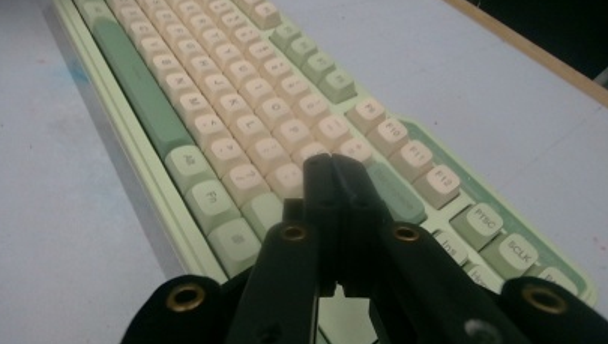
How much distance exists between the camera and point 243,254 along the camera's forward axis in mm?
131

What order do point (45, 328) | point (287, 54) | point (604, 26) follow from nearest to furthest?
point (45, 328), point (287, 54), point (604, 26)

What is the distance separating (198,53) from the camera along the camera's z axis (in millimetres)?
203

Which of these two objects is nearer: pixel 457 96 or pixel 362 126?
pixel 362 126

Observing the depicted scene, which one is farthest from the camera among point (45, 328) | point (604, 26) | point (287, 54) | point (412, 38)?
point (604, 26)

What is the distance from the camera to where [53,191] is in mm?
162

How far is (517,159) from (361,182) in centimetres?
21.7

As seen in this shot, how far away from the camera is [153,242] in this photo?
15.6 centimetres

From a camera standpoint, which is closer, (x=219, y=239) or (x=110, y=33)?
(x=219, y=239)

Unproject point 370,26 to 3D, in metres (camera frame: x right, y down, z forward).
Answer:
(0.068, -0.149, 0.333)

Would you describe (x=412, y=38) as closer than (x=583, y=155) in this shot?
No

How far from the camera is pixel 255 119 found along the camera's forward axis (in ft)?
0.580

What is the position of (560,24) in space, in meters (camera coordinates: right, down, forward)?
(1.110, -0.637, 1.401)

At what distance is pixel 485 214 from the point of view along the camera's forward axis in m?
0.155

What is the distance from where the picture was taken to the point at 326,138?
0.574ft

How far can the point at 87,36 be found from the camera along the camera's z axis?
0.671ft

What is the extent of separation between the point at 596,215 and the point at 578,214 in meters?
0.015

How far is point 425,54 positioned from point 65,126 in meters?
0.303

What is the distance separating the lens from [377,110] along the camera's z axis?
0.617ft

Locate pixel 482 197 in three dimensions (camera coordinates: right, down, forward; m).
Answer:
(0.094, 0.013, 0.172)

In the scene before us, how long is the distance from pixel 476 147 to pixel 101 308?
0.255 m

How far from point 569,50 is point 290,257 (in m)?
1.811

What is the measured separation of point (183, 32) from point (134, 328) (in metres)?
0.204
